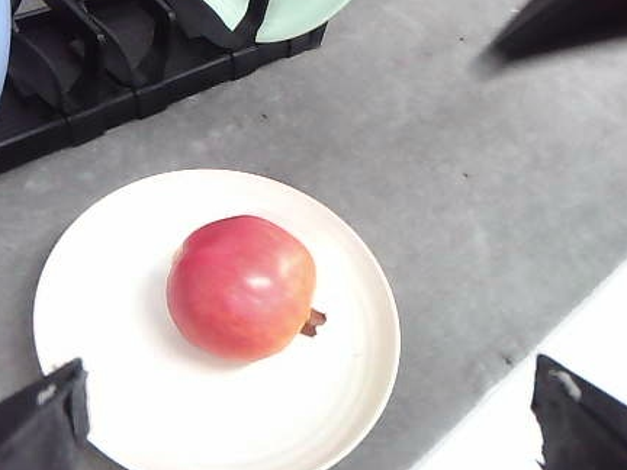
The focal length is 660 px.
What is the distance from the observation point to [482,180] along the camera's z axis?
0.532 meters

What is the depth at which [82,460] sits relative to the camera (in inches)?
12.94

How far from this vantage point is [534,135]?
586mm

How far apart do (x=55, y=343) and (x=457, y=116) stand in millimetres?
380

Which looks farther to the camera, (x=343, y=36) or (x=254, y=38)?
(x=343, y=36)

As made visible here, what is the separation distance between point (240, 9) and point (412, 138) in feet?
0.573

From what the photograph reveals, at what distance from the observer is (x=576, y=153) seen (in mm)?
587

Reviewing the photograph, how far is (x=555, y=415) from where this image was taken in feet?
0.369

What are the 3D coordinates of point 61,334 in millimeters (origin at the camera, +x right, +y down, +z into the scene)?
(-134, 53, 352)

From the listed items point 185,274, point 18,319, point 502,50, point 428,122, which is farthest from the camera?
point 428,122

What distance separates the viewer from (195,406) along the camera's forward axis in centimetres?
35.6

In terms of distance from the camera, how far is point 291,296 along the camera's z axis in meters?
0.345

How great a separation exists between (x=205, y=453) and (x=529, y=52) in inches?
9.96

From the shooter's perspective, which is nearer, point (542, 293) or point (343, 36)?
point (542, 293)

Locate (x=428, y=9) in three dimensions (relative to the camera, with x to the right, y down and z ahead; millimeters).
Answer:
(117, -230, 667)

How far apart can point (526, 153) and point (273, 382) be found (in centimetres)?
32.1

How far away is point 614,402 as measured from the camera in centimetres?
10.4

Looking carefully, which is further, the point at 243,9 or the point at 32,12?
the point at 243,9

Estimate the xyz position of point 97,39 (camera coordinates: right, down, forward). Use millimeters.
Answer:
(-132, -120, 402)

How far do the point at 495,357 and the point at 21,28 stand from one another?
40.9cm

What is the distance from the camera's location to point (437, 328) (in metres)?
0.435

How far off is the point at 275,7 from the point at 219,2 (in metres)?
0.048

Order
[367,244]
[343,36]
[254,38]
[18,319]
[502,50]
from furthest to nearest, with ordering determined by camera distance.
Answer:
[343,36] → [254,38] → [367,244] → [18,319] → [502,50]
